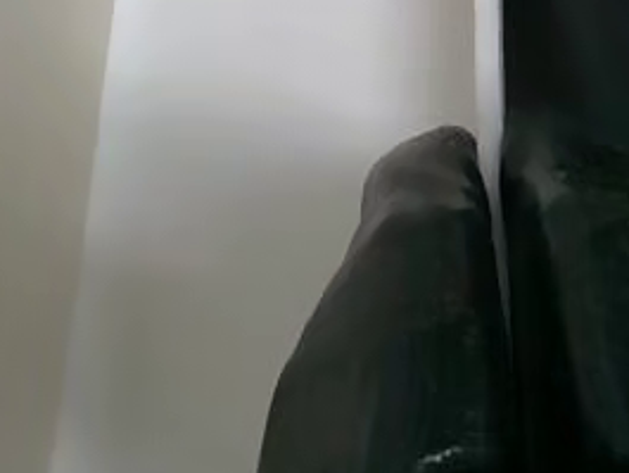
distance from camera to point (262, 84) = 15.4 cm.
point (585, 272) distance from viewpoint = 6.5 cm.
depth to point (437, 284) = 6.6 cm.
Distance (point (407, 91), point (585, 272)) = 8.6 cm.
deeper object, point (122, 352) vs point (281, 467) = Point (122, 352).
